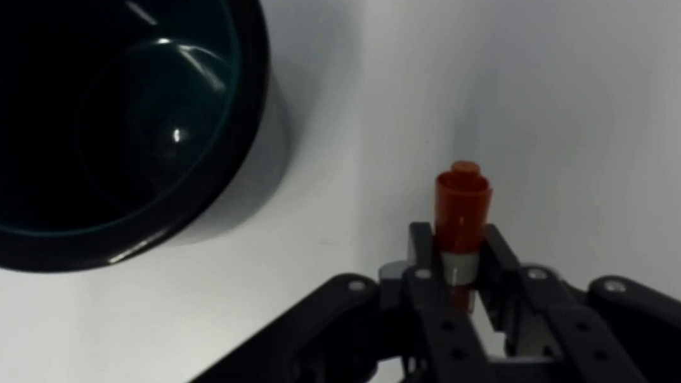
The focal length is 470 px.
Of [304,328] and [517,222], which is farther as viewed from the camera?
[517,222]

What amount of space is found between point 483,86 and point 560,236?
81mm

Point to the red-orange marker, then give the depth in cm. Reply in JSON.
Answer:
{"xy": [463, 214], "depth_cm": 14.6}

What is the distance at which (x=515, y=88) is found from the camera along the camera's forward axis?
22.1 centimetres

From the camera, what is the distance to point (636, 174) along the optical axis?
0.717ft

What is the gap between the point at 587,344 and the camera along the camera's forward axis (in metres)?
0.088

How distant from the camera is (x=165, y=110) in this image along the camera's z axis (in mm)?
206

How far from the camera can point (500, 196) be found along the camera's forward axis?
21.7 cm

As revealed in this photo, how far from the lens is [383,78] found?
22.1 centimetres

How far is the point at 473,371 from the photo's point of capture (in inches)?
3.17

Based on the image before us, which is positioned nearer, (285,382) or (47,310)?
(285,382)

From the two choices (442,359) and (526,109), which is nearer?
(442,359)

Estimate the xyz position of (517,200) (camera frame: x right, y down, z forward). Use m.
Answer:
(0.084, 0.004, 0.217)

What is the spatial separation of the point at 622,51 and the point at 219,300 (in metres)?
0.227

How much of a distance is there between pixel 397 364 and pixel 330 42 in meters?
0.154

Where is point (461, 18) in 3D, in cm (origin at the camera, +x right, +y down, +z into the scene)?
(5.8, -8.4, 22.4)

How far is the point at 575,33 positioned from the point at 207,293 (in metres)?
0.214

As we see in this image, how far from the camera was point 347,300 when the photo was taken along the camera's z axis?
0.112 metres
